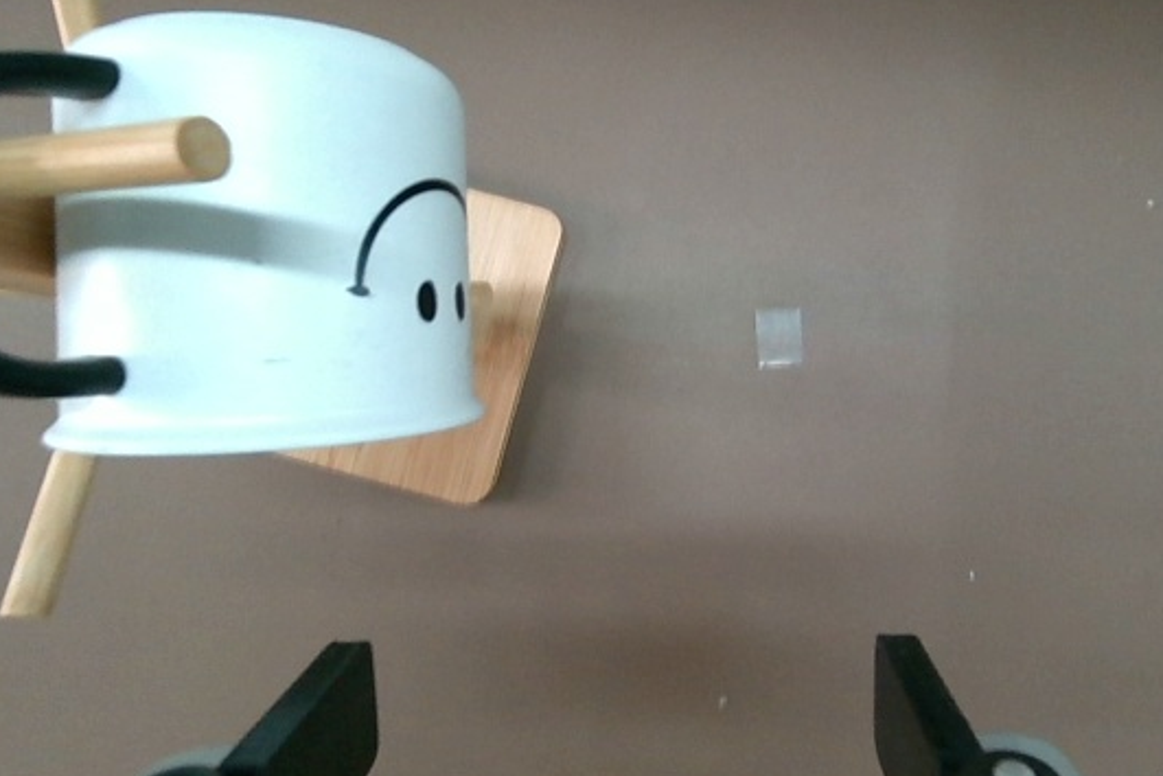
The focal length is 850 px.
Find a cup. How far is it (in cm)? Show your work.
Location: (274, 305)
Edge pixels: (218, 14), (230, 453)
Span in pixels = √((230 − 218)² + (453 − 14)²) = 439 px
Real span ≈ 8.5 cm
Depth = focal length × real span ÷ span in pixels = 850 × 8.5 ÷ 439 = 16.5 cm
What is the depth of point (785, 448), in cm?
45.0
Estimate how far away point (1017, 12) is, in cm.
46.7
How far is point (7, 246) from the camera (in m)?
0.174
